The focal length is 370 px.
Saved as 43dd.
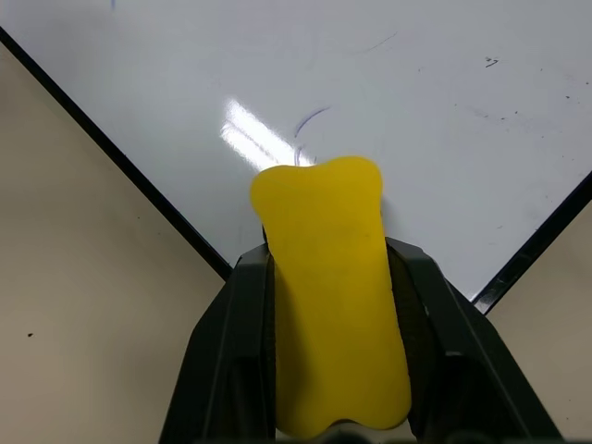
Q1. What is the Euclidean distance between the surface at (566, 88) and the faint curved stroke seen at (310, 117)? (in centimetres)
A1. About 8.0 cm, straight-line.

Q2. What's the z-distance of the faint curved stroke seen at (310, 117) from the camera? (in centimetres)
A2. 12.5 cm or so.

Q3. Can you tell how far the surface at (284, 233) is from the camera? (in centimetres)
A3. Around 9.1 cm.

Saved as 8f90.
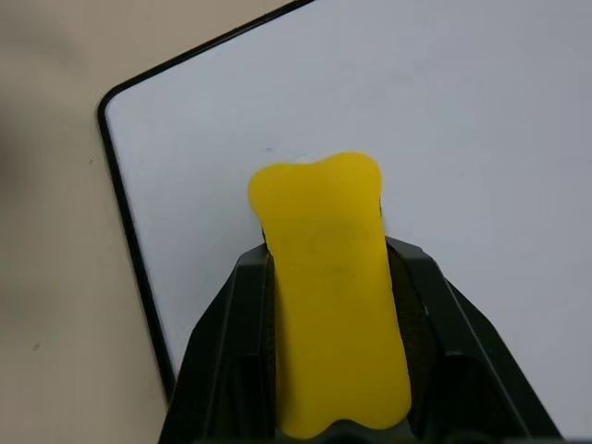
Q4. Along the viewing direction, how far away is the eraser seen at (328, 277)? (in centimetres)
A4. The camera is 8.4 cm from the eraser seen at (328, 277).

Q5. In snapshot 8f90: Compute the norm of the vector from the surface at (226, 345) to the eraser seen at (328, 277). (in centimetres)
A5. Estimated: 3.0 cm.

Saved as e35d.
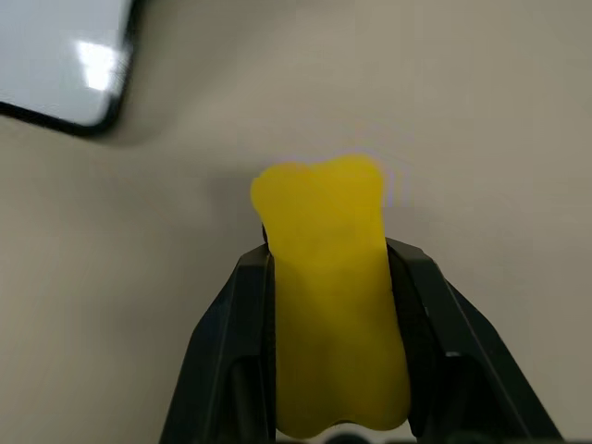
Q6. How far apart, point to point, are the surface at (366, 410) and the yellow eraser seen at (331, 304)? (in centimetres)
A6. Somewhere around 2.2 cm.

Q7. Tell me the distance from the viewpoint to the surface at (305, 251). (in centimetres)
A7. Depth: 8.4 cm.

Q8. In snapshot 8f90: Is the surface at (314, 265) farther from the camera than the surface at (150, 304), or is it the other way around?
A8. The surface at (150, 304) is further away.

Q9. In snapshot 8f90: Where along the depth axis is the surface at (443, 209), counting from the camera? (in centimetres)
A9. I'd say 10.5 cm.

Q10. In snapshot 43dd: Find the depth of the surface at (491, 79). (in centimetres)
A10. Around 11.7 cm.

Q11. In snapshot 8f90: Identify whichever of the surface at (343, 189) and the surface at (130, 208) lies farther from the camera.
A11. The surface at (130, 208) lies farther out.

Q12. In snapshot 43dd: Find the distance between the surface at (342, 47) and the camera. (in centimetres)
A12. 12.8 cm or so.

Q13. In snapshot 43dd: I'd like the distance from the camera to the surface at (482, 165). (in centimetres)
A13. The surface at (482, 165) sits about 11.0 cm away.

